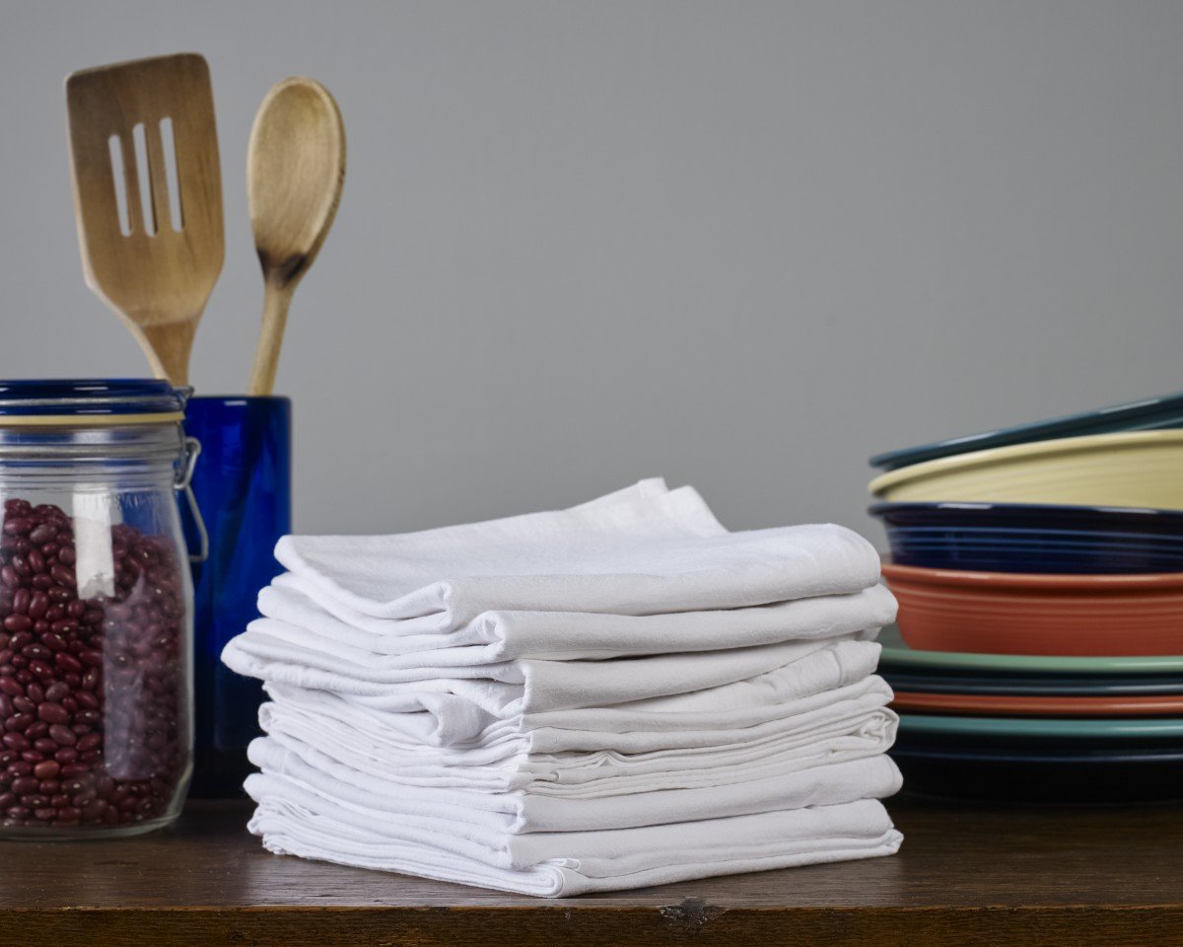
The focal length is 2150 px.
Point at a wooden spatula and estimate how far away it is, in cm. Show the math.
Location: (147, 197)
Edges: (135, 60), (173, 383)
Apparent span = sqrt((173 - 135)^2 + (383 - 60)^2) = 325 px
Actual span: about 14.2 cm
Depth = focal length * actual span / apparent span = 2150 * 14.2 / 325 = 93.9 cm
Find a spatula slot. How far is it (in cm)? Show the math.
Location: (144, 179)
Edges: (137, 122), (152, 236)
Apparent span = sqrt((152 - 137)^2 + (236 - 122)^2) = 115 px
Actual span: about 5.0 cm
Depth = focal length * actual span / apparent span = 2150 * 5.0 / 115 = 93.5 cm
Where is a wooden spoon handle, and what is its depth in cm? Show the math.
Location: (270, 337)
Edges: (258, 396), (279, 285)
Apparent span = sqrt((279 - 258)^2 + (396 - 285)^2) = 113 px
Actual span: about 4.9 cm
Depth = focal length * actual span / apparent span = 2150 * 4.9 / 113 = 93.2 cm
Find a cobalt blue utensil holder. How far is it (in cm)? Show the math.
Location: (235, 567)
Edges: (217, 794), (244, 397)
Apparent span = sqrt((244 - 217)^2 + (794 - 397)^2) = 398 px
Actual span: about 16.8 cm
Depth = focal length * actual span / apparent span = 2150 * 16.8 / 398 = 90.8 cm
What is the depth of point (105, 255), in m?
0.93
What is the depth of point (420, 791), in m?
0.78
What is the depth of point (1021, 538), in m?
0.94
